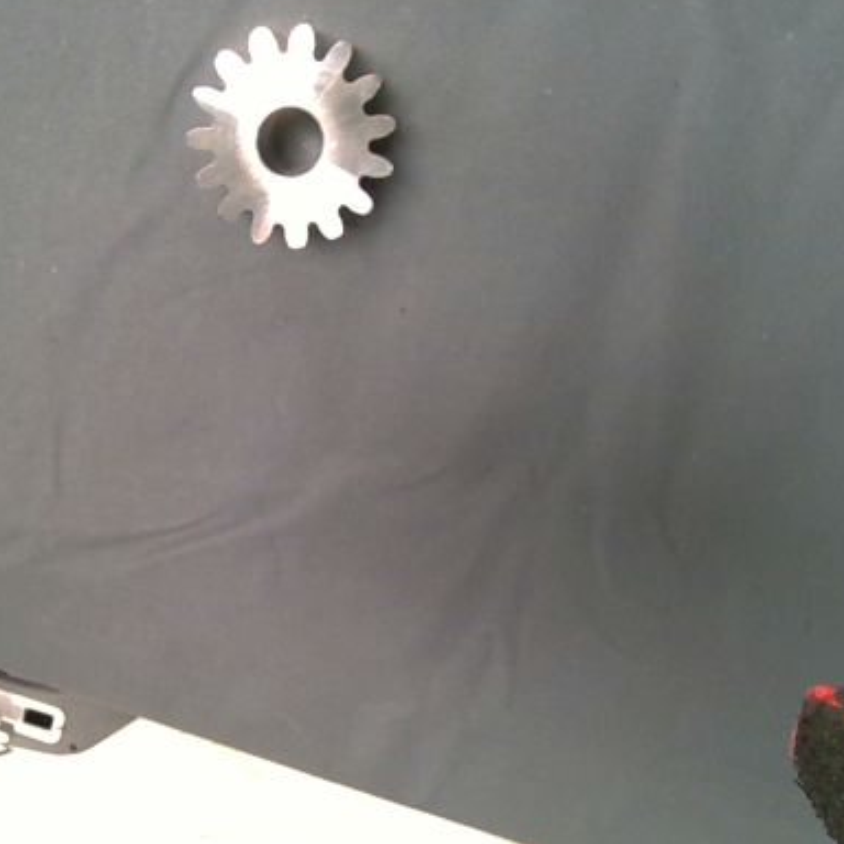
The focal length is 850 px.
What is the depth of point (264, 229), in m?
0.208
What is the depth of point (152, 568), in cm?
29.4
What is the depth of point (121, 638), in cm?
31.0
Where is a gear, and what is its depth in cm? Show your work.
Position in the image: (273, 84)
Edges: (216, 55), (362, 213)
Apparent span = sqrt((362 - 216)**2 + (213 - 55)**2) = 215 px
True span ~ 4.9 cm
Distance from the camera = focal length * true span / apparent span = 850 * 4.9 / 215 = 19.4 cm
